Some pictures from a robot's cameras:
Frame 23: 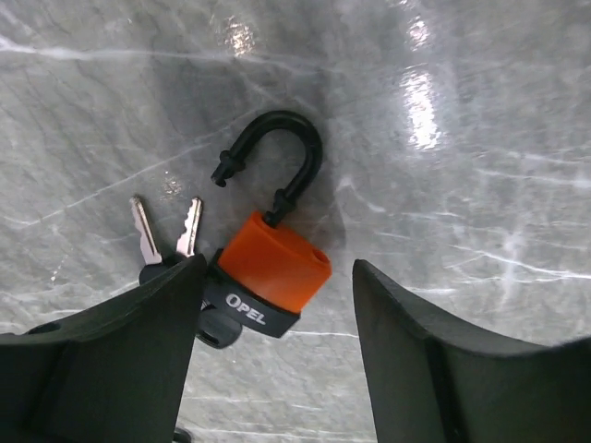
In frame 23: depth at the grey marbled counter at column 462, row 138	139mm
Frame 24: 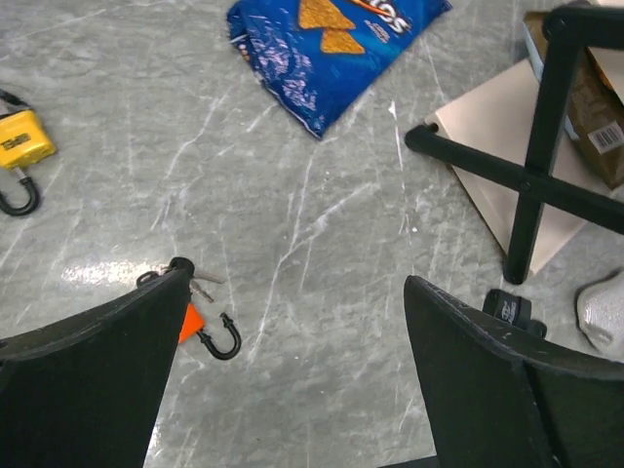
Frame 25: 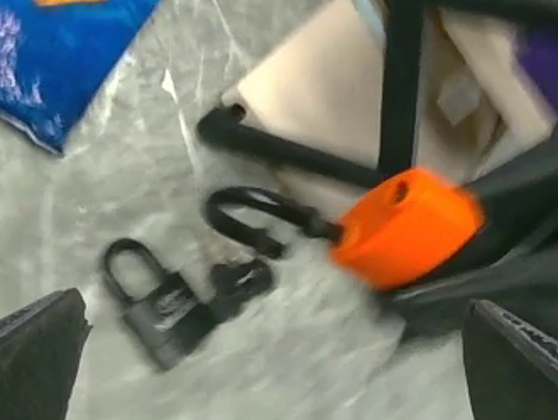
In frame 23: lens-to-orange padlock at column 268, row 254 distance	142mm
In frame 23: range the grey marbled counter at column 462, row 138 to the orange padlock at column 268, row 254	88mm
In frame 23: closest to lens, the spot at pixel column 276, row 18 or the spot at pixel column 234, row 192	the spot at pixel column 276, row 18
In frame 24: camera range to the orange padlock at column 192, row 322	352mm
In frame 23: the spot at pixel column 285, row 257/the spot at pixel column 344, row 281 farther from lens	the spot at pixel column 344, row 281
